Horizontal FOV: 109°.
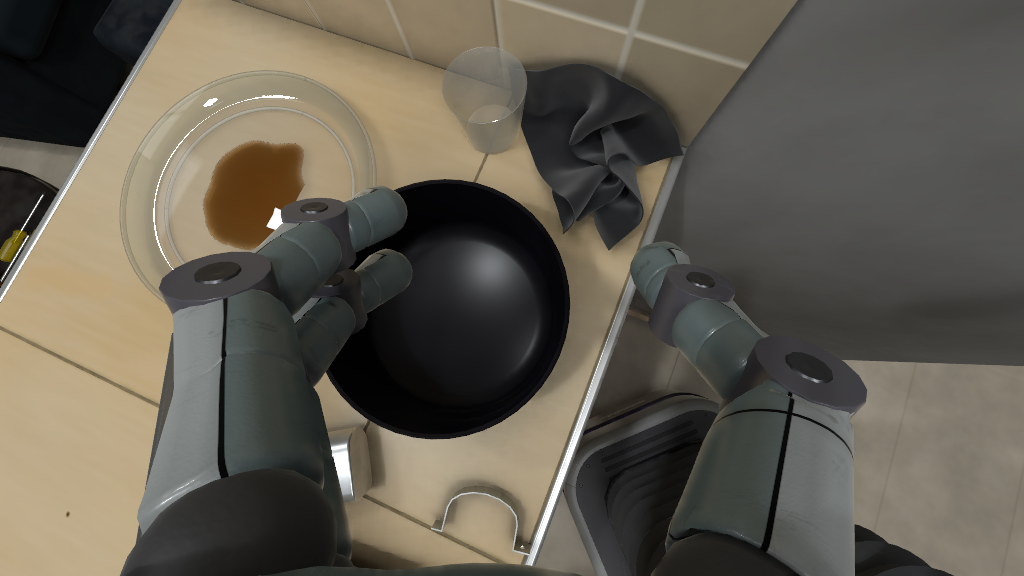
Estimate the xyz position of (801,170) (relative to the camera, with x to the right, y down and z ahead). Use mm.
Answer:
(246, -100, 315)

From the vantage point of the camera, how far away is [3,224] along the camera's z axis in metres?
0.884

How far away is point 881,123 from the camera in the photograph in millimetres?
247

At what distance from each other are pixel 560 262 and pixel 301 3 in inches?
14.27

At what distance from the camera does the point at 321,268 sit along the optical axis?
0.089 metres

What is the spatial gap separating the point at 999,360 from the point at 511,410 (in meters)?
0.722

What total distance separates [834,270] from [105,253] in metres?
0.787

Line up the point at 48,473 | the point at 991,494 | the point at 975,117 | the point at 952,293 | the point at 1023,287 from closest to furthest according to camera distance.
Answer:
the point at 975,117, the point at 48,473, the point at 1023,287, the point at 952,293, the point at 991,494

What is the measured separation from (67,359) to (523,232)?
43.5cm

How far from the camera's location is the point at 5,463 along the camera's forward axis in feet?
1.077

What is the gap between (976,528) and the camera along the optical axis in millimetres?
1046

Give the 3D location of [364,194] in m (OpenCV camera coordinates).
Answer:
(-0.044, -0.028, 0.112)

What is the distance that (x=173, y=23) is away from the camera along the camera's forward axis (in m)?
0.395

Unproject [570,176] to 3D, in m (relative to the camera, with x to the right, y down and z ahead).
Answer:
(0.051, -0.097, 0.322)

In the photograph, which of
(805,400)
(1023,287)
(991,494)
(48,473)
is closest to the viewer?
(805,400)

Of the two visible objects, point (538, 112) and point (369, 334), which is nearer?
point (369, 334)

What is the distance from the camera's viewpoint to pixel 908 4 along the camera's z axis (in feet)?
0.599

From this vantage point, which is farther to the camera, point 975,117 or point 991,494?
point 991,494

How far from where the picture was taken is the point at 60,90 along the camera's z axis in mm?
1229

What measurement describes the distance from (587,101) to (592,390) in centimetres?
24.9

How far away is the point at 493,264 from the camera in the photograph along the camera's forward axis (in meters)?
0.327

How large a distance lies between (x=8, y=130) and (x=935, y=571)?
2480 millimetres

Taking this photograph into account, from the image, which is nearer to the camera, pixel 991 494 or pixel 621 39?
pixel 621 39
